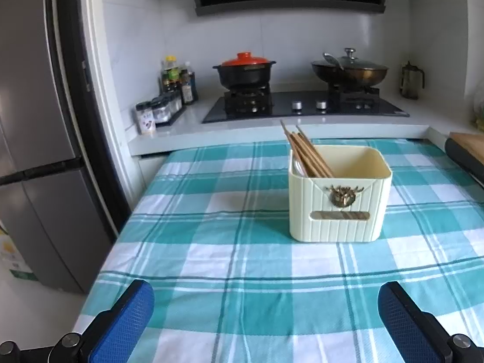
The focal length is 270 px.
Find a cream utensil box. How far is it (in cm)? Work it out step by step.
Pixel: (328, 210)
Endpoints: (288, 193), (389, 193)
Size in the image = 389 − 288 = 101 px
Physical size ≈ 15.7 cm
Distance = focal length × physical size ÷ size in the image = 270 × 15.7 ÷ 101 = 42.0 cm
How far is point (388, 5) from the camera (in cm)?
96.9
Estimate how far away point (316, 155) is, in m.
0.47
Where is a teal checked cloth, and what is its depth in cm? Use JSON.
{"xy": [265, 337], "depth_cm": 31.1}
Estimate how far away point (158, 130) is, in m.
0.87
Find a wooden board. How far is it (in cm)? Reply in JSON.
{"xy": [480, 147], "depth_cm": 56.6}
